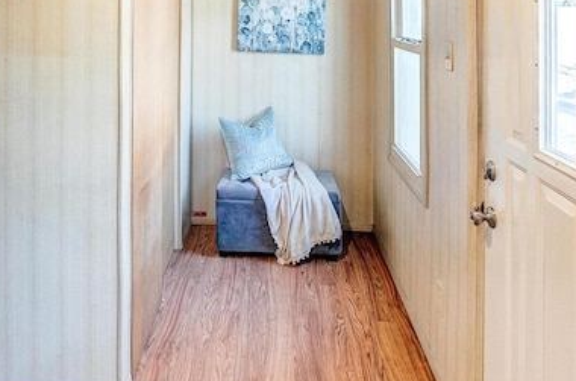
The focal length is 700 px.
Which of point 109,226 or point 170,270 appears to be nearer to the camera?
point 109,226

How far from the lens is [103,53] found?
2582 mm

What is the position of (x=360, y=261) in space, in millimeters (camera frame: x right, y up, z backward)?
(465, -458, -4507)

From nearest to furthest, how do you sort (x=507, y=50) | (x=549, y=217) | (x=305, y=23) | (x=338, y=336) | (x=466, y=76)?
(x=549, y=217) < (x=507, y=50) < (x=466, y=76) < (x=338, y=336) < (x=305, y=23)

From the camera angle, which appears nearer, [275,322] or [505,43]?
[505,43]

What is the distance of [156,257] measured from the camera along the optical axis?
139 inches

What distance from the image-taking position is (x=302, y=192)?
4423 millimetres

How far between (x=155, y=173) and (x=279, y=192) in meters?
1.10

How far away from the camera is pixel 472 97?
7.35 feet

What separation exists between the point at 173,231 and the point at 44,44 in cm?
214

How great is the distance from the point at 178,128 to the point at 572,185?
348 centimetres

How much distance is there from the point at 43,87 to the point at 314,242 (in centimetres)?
224

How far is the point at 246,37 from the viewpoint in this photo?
5.05 metres

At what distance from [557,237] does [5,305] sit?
80.6 inches

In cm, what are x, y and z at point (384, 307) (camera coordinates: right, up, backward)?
(52, -62, -374)

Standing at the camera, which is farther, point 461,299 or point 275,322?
point 275,322

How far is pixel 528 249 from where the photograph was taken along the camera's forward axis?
1803mm

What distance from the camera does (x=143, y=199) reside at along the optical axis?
124 inches

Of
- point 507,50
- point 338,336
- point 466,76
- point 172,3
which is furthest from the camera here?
point 172,3

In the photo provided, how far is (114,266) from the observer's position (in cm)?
268

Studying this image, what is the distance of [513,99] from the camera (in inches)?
75.7

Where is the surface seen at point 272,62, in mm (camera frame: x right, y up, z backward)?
(-114, 925, -5100)

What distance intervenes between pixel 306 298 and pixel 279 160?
1.30 m
